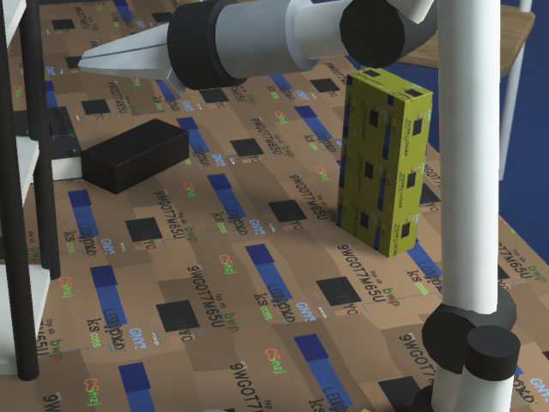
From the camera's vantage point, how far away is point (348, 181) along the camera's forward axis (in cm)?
110.4

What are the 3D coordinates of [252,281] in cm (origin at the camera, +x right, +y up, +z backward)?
(-2.2, -7.7, -104.3)

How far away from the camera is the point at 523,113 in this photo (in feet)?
10.126

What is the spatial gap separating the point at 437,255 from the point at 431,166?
8.15 inches

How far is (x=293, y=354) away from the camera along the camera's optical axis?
942 millimetres

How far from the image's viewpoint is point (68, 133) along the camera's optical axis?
1.255 metres

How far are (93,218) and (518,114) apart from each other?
2.168m

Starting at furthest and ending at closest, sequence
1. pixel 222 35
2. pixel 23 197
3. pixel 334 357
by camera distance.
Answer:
1. pixel 334 357
2. pixel 23 197
3. pixel 222 35

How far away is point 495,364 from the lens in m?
0.577

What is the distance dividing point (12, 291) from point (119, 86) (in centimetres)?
65.1

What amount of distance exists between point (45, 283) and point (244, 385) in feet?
0.776

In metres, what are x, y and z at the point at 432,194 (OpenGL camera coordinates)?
(0.186, 0.014, -1.215)

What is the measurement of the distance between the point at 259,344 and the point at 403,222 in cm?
22.4

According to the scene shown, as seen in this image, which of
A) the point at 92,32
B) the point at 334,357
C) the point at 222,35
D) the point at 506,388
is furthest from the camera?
the point at 92,32

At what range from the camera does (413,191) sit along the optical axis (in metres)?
1.068

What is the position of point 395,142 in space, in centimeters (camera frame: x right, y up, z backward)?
(12.0, 6.3, -102.8)

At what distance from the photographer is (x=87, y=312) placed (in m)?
0.988

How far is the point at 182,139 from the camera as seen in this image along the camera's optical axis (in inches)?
49.21

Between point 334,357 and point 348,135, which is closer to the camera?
point 334,357

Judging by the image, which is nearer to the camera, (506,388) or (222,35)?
(506,388)

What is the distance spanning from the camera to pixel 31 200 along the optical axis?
117.0cm

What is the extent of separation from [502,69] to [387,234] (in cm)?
120.0
